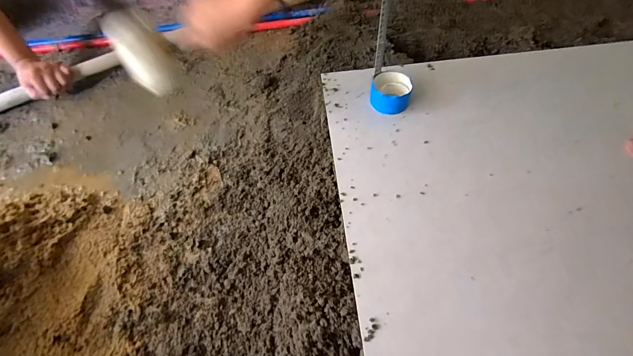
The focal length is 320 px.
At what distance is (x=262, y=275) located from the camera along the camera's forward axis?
0.533 metres

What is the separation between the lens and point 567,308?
41.4 cm

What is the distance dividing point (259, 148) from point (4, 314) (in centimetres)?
49.2

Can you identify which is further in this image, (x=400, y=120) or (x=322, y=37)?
(x=322, y=37)

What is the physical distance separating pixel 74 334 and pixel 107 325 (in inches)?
1.95

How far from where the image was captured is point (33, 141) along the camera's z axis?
0.724 meters

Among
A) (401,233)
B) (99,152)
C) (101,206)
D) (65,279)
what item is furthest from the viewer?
(99,152)

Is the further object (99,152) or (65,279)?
(99,152)

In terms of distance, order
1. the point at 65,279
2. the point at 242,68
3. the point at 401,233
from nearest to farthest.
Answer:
the point at 401,233 → the point at 65,279 → the point at 242,68

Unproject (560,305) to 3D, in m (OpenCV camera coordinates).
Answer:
(0.321, 0.167, 0.417)

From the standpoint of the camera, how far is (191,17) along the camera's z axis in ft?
1.515

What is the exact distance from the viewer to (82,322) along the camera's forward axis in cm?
50.7

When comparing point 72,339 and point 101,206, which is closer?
point 72,339

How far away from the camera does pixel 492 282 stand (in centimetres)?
43.2

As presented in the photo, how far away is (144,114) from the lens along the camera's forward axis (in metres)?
0.755

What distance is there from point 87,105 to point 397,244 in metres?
0.801

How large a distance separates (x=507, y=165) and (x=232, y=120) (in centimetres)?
57.3

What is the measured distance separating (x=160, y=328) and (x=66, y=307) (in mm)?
161

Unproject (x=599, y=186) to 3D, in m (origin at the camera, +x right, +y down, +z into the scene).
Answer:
(0.444, 0.013, 0.499)

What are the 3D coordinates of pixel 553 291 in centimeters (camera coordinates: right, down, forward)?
(31.8, 15.3, 42.6)

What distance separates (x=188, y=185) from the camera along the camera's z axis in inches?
25.75

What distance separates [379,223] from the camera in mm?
489

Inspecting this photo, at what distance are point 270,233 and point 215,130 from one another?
302 millimetres
